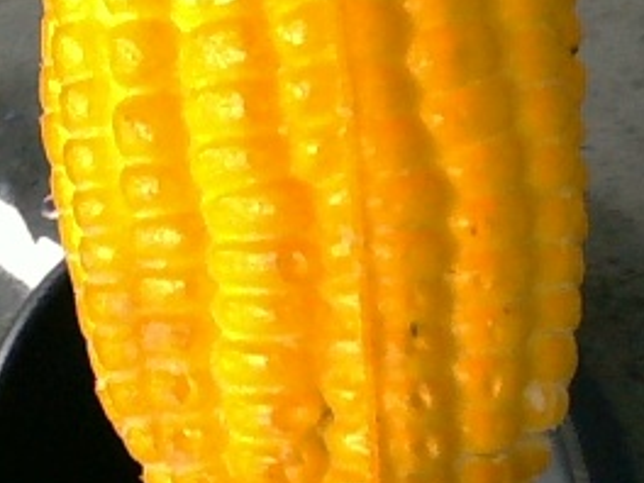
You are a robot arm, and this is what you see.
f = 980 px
Where along the depth axis is the corn at (315, 211), counting from the camera? Answer in a sentence. Answer: I'd estimate 7.5 cm.
What's the depth of the point at (157, 435) in this frame? Answer in a sentence. Answer: Its depth is about 8.1 cm.
What's the camera's distance to the point at (401, 137)? Tell me briefly. Answer: 7.5 cm or so.
Give me the range from the camera to the point at (515, 74). Tell me briefly. Answer: About 7.9 cm.
